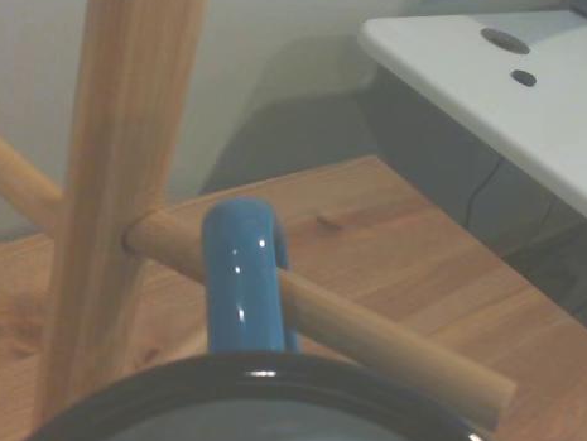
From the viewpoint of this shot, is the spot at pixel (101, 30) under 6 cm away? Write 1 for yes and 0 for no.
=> 0
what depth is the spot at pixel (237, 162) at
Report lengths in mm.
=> About 1017 mm from the camera.
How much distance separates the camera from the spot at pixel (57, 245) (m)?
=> Roughly 0.162 m from the viewpoint.
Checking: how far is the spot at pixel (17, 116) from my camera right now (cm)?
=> Depth: 76.9 cm.
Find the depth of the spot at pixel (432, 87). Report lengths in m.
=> Estimated at 0.792 m.
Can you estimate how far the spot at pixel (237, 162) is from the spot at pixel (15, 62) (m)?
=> I'd say 0.346 m.
